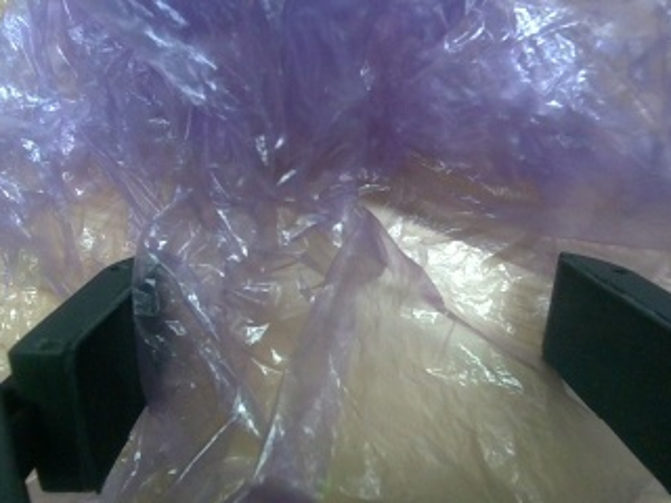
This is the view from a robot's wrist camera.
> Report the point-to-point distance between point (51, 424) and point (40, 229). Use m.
0.063
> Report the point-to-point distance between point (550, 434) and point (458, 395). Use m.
0.020
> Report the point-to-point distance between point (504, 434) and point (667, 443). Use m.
0.030
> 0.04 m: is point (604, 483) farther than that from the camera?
Yes
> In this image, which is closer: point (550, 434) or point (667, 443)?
point (667, 443)
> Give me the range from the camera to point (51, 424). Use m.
0.063
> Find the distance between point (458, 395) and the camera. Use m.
0.098
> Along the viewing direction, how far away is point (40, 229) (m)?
0.108
